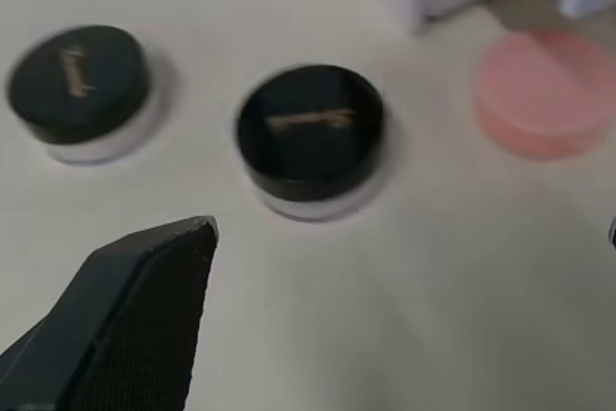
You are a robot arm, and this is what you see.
The compacts @ (312,130) is roughly 51 millimeters across.
The distance from the camera to the compacts @ (312,130) is 202 millimeters.
